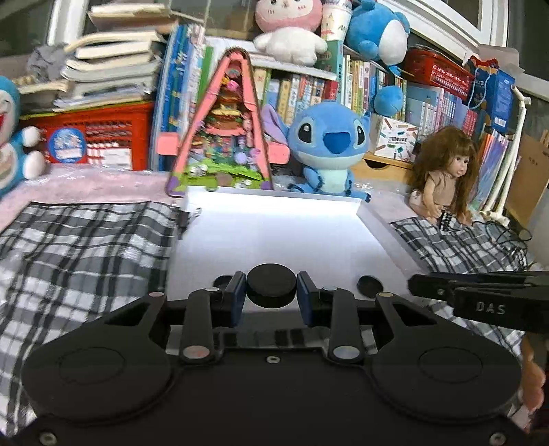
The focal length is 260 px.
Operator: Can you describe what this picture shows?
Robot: A black gripper reaches over a shallow white tray on a checked cloth, with plush toys, a doll and rows of books behind it.
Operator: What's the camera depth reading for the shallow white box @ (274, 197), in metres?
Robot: Approximately 0.398 m
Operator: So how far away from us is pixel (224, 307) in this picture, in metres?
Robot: Approximately 0.093 m
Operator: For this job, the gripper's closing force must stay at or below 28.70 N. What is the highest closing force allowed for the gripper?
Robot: The highest closing force allowed is 28.70 N.
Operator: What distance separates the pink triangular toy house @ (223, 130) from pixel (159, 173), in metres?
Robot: Approximately 0.160 m
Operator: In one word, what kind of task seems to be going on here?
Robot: Manipulation
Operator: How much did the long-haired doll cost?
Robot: The photo can't tell us what the doll cost.
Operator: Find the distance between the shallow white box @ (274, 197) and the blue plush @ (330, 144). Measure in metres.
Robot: Approximately 0.126 m
